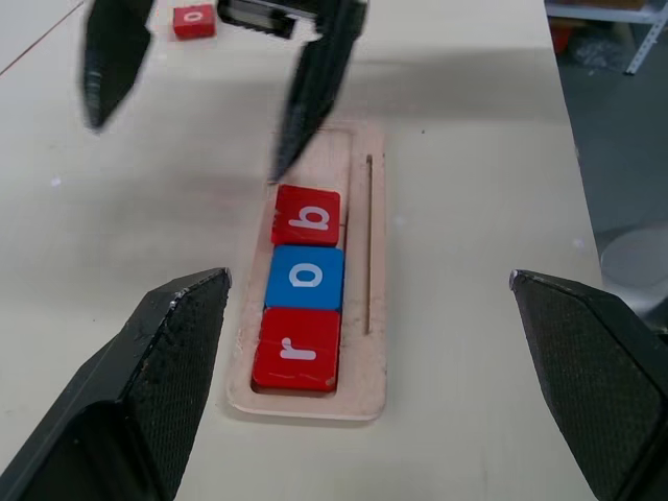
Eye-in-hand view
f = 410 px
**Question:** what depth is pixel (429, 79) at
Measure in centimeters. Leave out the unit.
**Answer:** 26.6

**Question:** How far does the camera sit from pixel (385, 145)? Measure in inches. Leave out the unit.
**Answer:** 9.1

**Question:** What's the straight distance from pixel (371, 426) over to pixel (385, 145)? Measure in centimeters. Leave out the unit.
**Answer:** 15.0

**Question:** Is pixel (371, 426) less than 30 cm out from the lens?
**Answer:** yes

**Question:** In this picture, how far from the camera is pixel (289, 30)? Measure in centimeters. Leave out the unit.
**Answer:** 17.2

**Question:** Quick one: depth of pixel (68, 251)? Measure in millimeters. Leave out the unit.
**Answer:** 196

